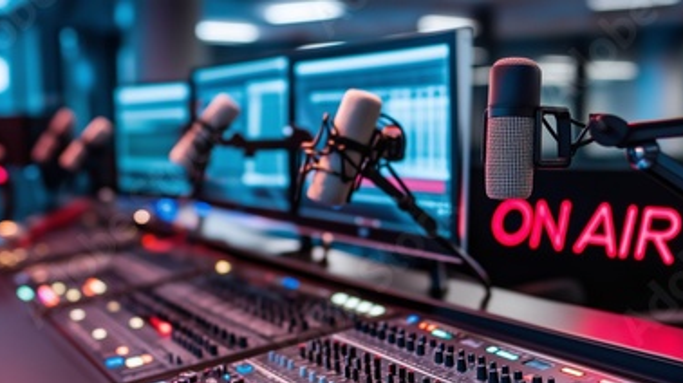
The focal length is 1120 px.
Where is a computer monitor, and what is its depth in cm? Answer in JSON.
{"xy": [423, 118], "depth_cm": 178.5}
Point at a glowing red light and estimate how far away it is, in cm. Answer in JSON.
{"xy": [591, 230], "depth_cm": 196.4}
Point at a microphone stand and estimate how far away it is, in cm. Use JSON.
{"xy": [396, 194], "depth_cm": 176.0}
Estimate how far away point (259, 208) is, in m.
2.229
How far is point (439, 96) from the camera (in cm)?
174.6
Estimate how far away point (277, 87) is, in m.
2.140
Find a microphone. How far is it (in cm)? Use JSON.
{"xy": [512, 127], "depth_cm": 132.9}
